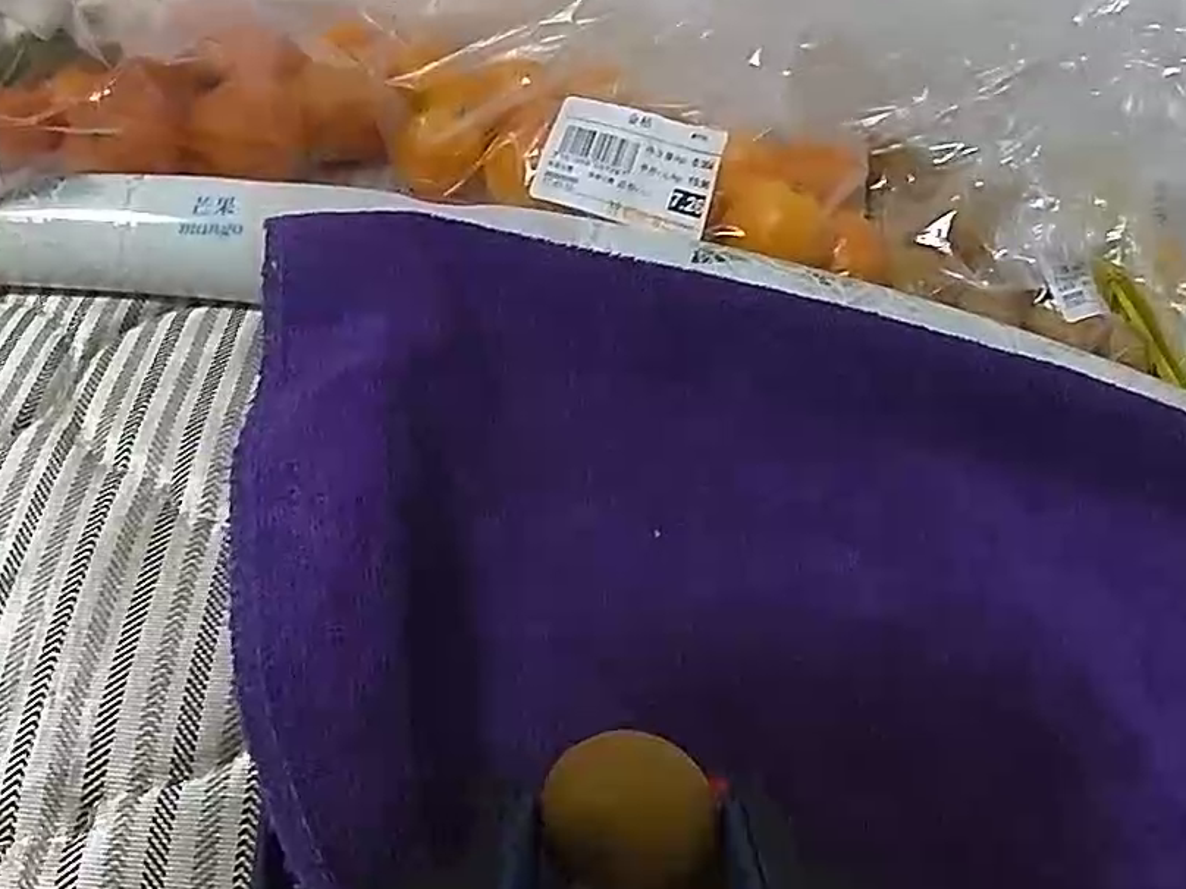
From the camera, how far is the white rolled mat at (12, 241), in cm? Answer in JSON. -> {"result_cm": 19}
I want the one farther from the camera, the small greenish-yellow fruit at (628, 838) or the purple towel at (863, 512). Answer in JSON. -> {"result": "purple towel"}
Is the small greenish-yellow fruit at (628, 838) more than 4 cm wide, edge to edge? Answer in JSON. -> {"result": false}
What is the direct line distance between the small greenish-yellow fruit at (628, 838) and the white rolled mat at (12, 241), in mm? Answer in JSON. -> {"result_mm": 219}
